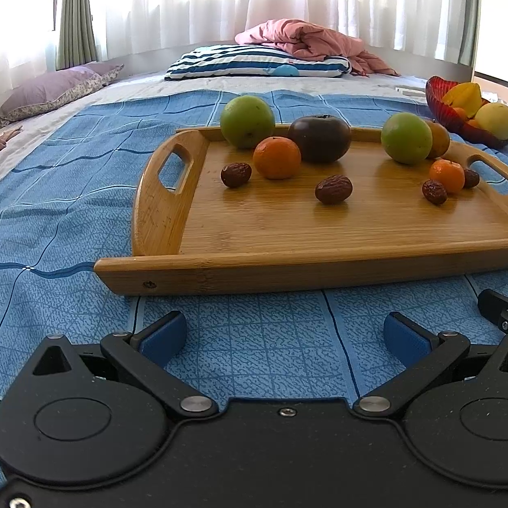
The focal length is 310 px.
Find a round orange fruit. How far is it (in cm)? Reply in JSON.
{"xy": [276, 157], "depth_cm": 25.3}
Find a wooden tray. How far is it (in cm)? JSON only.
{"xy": [201, 238], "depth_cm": 19.9}
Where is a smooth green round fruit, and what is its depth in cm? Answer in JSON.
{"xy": [246, 119], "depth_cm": 29.7}
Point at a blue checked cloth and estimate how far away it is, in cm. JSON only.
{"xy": [36, 234], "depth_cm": 20.3}
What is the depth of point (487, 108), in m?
0.452
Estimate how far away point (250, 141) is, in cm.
31.3
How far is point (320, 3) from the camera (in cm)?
127.1
